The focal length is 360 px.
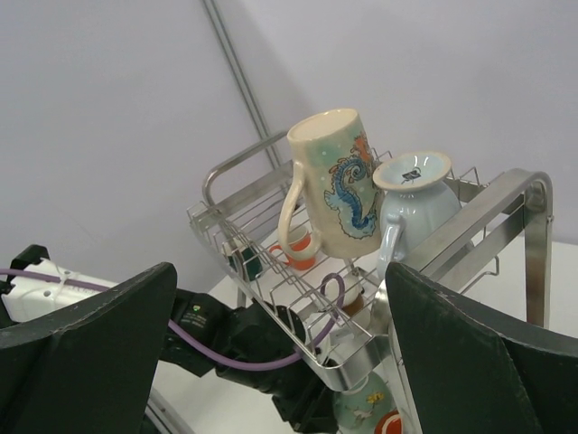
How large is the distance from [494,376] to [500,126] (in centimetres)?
73.1

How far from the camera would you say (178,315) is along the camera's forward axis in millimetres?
398

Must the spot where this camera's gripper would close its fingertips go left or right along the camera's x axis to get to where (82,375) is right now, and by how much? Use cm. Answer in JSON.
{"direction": "left", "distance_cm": 4.4}

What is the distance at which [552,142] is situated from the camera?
631 millimetres

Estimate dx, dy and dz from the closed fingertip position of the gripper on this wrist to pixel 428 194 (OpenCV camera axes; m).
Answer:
(0.119, -0.041, 0.143)

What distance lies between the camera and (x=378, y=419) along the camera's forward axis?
51.3 centimetres

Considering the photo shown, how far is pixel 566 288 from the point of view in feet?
2.065

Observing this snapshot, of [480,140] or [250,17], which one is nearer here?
[480,140]

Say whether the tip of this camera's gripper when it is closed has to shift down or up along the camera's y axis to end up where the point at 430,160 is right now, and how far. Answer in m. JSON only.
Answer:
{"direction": "up", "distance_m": 0.072}

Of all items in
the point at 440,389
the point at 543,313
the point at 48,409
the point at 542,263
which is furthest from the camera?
the point at 543,313

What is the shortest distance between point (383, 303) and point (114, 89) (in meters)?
0.826

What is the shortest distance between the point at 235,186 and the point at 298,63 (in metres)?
0.400

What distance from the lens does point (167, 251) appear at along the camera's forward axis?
0.964 meters

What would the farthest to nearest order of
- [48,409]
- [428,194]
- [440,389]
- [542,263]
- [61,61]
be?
1. [61,61]
2. [542,263]
3. [428,194]
4. [440,389]
5. [48,409]

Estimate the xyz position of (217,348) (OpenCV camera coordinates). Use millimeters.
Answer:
(-81, 146, 401)

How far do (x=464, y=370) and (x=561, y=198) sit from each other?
2.543 feet

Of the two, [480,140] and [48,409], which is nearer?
[48,409]

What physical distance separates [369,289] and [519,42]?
52.2 centimetres

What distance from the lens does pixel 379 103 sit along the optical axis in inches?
31.76

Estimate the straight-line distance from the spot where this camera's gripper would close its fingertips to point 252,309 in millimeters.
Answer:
263

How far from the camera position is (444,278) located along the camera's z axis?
0.283 metres

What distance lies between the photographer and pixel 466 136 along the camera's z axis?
0.726 meters

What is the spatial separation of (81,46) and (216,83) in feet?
1.103

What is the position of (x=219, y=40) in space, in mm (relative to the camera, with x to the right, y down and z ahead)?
(-190, -494, 967)

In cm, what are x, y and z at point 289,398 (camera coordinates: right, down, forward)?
(0.1, 22.8, 45.1)

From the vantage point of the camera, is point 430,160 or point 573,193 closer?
point 430,160

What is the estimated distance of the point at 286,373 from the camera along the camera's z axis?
0.433 metres
